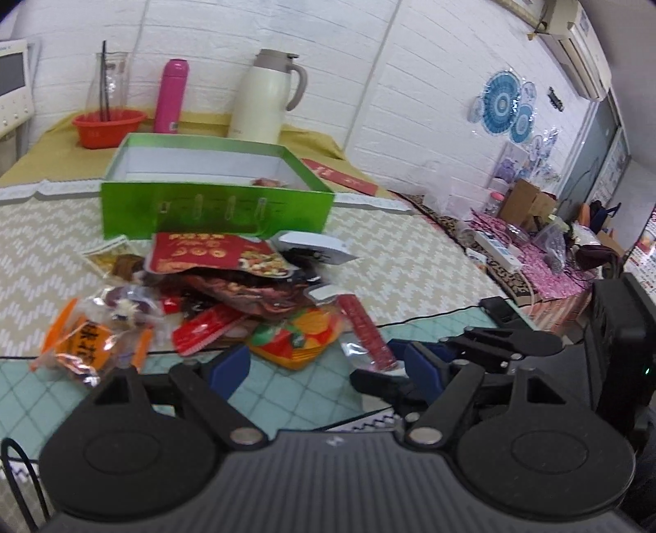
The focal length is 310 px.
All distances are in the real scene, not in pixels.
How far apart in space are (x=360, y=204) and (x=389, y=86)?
54.9 centimetres

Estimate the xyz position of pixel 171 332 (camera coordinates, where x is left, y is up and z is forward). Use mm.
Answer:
(134, -48, 216)

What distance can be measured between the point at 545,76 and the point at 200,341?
181.8 cm

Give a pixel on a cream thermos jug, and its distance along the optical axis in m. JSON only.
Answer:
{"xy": [266, 98], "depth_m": 0.619}

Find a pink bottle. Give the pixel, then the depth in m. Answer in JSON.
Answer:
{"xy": [169, 96], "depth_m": 0.530}

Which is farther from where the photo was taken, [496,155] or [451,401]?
[496,155]

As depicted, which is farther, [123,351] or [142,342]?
[142,342]

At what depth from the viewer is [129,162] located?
0.391 m

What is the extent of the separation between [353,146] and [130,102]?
696mm

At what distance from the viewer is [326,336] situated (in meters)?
0.243

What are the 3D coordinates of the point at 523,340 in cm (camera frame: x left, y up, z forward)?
(-14.0, -5.1, 19.5)

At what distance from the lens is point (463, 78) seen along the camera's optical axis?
0.922 meters

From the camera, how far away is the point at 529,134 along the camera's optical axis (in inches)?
50.45

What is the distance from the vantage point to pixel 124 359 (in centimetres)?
16.1

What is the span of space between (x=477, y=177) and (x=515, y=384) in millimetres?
1461

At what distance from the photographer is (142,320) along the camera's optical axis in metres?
0.183

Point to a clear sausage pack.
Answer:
(365,327)

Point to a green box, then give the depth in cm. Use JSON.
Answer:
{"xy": [212, 205], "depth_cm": 30.9}

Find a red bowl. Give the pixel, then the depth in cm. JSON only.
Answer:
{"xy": [108, 126], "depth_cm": 42.7}

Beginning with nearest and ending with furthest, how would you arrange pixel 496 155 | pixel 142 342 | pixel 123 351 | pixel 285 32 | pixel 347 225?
pixel 123 351
pixel 142 342
pixel 347 225
pixel 285 32
pixel 496 155

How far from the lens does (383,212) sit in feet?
1.971

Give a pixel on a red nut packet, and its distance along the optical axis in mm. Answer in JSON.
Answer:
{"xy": [205, 252], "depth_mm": 256}

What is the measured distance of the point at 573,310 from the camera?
123.8 cm
